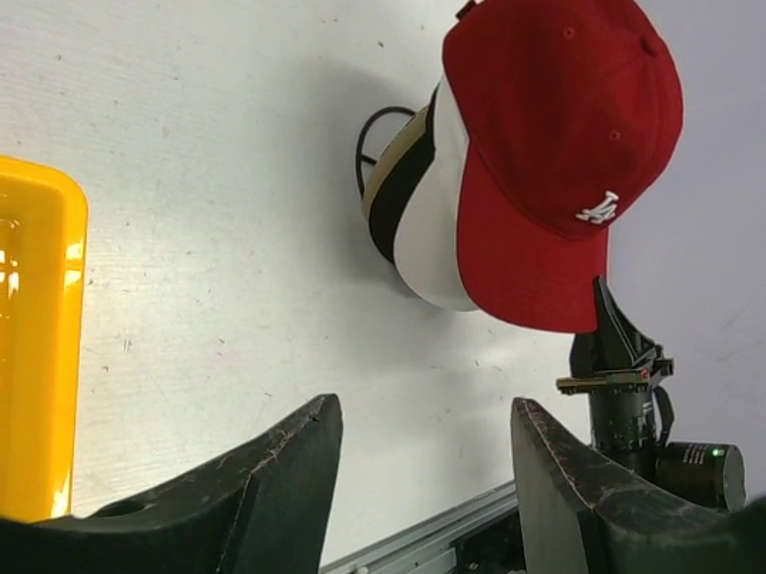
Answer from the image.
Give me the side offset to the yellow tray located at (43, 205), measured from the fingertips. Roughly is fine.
21 centimetres left

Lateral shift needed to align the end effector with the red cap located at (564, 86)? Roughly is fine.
8 centimetres right

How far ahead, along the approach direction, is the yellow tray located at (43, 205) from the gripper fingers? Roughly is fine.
16 centimetres

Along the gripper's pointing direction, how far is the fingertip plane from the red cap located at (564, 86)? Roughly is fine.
28 centimetres

